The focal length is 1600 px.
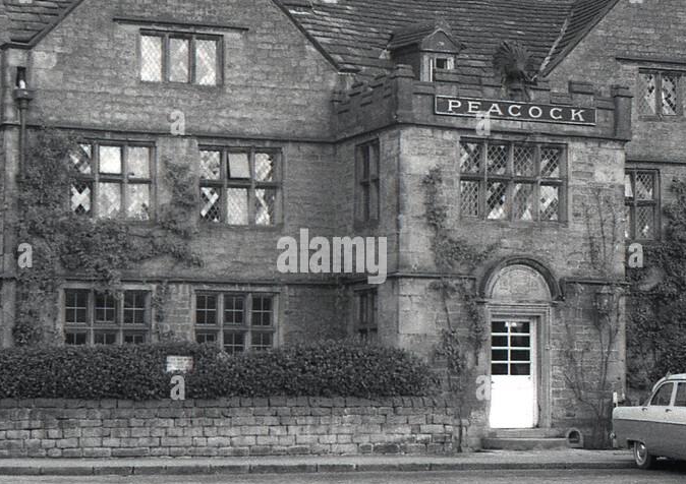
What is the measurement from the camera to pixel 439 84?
31.2 metres

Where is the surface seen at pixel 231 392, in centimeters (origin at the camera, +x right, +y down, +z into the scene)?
(-195, 264, 2792)

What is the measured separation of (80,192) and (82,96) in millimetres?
1895

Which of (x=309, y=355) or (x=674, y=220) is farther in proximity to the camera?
(x=674, y=220)

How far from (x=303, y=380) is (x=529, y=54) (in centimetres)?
1192

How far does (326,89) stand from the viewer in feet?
111

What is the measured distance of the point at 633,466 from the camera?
2725cm

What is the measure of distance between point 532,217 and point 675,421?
736 cm

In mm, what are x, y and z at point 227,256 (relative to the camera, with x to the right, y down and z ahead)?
(-2344, 300, 32497)

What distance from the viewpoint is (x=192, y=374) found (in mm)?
27742

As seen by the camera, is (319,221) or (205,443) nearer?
(205,443)

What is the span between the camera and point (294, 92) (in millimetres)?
33358

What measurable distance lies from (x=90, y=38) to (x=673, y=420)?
13.8m

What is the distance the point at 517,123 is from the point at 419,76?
2.86 meters

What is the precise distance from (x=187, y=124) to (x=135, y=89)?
124 centimetres

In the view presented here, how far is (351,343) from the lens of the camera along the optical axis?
29155 millimetres

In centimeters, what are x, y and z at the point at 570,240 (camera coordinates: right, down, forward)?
(456, -3, 3218)

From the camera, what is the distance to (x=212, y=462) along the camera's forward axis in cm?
2582

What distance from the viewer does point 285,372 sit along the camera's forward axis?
28160mm

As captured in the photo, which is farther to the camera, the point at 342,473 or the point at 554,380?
the point at 554,380

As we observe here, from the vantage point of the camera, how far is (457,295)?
31.1m
